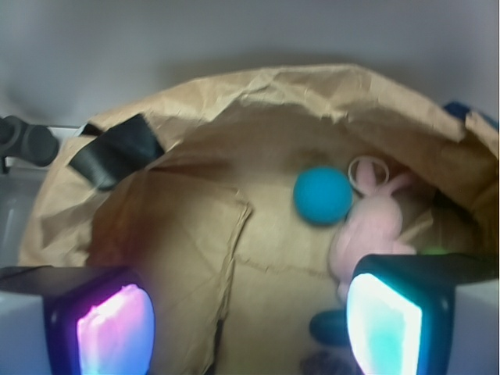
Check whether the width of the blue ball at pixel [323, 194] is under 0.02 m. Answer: no
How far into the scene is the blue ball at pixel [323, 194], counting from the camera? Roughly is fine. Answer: 17 cm
